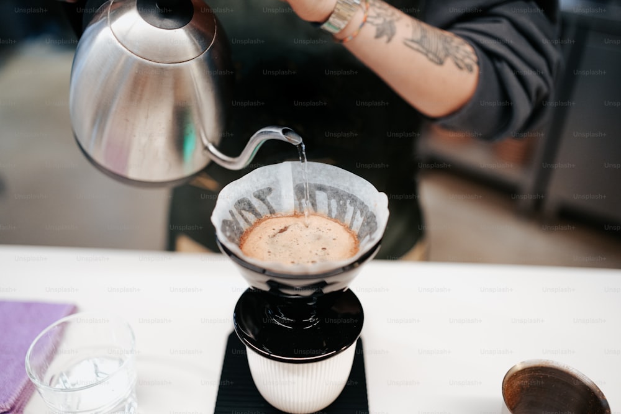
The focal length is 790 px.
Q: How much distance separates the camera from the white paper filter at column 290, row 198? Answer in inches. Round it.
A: 23 inches
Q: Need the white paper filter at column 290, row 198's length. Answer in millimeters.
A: 125 millimeters
